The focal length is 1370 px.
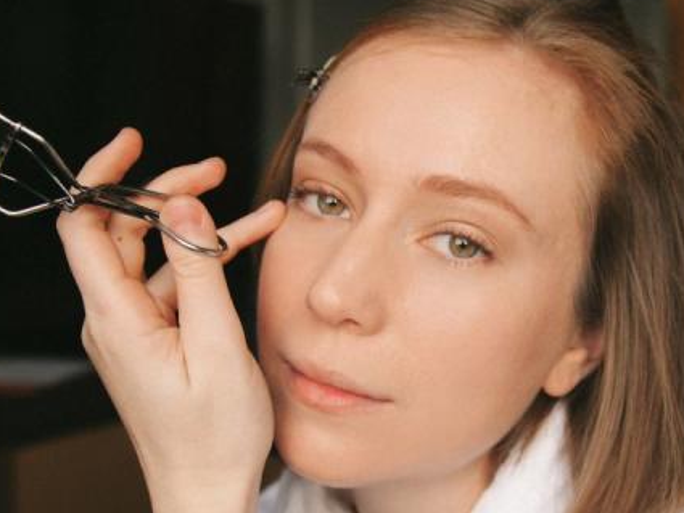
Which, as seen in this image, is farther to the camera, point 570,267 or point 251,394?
point 570,267

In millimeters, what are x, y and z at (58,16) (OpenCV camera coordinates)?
(-577, -491, 2884)

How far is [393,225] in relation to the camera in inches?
33.2

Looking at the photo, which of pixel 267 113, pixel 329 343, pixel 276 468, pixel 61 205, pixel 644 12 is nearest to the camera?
pixel 61 205

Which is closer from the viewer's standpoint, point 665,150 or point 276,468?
point 665,150

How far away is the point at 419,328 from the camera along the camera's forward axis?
85 centimetres

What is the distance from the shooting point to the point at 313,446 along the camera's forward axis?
32.7 inches

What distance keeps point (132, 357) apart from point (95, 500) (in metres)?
1.86

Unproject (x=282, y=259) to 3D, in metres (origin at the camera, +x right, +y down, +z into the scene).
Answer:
(-0.04, 0.00, 0.88)

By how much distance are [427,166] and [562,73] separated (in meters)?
0.14

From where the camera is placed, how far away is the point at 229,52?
364cm

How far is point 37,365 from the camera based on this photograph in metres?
2.82

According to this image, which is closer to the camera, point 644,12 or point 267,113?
point 267,113

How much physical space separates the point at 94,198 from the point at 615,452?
0.43 m

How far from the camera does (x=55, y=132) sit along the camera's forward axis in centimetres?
280

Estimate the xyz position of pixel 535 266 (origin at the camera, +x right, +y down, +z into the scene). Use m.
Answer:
(0.13, 0.01, 0.89)

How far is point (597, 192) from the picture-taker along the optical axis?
0.92m

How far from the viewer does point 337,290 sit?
814 mm

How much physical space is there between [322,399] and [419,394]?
6 cm

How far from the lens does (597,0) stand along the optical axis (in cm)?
100

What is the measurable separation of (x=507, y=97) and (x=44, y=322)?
218 cm

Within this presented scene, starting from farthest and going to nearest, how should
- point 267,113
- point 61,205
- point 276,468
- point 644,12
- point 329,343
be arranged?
point 644,12, point 267,113, point 276,468, point 329,343, point 61,205

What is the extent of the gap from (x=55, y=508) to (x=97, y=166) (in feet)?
5.88
